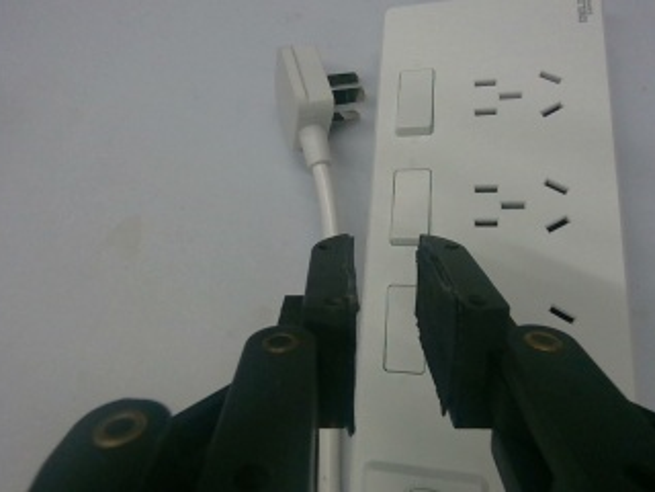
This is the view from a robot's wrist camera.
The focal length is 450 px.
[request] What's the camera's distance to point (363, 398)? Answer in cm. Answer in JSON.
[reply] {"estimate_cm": 15.0}
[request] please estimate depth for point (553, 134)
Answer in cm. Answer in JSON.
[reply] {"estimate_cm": 15.6}
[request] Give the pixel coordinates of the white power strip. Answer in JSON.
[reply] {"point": [506, 154]}
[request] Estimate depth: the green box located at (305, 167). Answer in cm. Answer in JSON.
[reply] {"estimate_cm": null}
